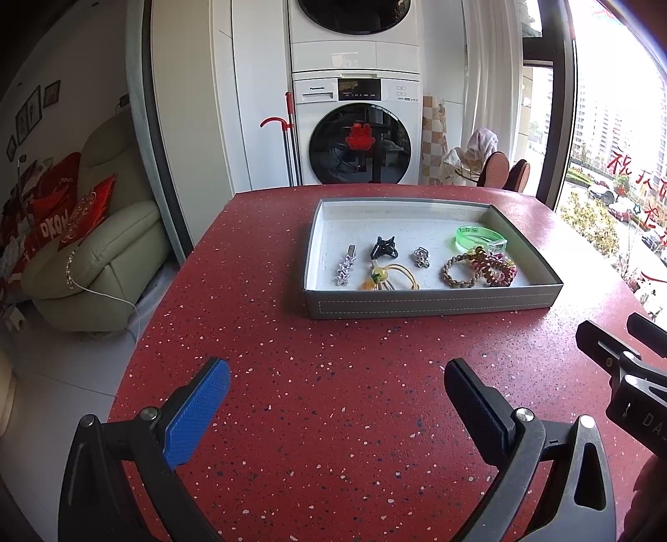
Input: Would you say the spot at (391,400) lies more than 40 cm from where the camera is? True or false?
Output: false
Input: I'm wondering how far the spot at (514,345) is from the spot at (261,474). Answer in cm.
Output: Straight line: 24.1 cm.
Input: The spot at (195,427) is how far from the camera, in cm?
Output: 7.2 cm, roughly.
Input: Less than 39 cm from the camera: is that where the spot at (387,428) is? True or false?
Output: true
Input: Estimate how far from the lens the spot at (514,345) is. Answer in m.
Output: 0.199 m from the camera.
